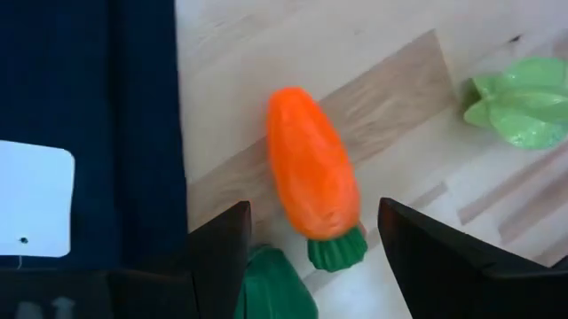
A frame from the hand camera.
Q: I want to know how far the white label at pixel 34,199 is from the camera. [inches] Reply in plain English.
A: The depth of the white label at pixel 34,199 is 5 in.
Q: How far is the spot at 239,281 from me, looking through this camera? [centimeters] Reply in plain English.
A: The estimated depth of the spot at 239,281 from the camera is 9 cm.
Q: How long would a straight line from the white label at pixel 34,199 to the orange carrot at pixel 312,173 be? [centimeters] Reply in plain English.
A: The segment joining the white label at pixel 34,199 and the orange carrot at pixel 312,173 has a length of 12 cm.
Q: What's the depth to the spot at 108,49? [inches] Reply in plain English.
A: From the lens, the spot at 108,49 is about 4 in away.
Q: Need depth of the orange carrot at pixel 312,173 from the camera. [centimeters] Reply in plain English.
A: The camera sees the orange carrot at pixel 312,173 at a depth of 12 cm.
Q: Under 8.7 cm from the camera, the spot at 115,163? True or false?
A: False
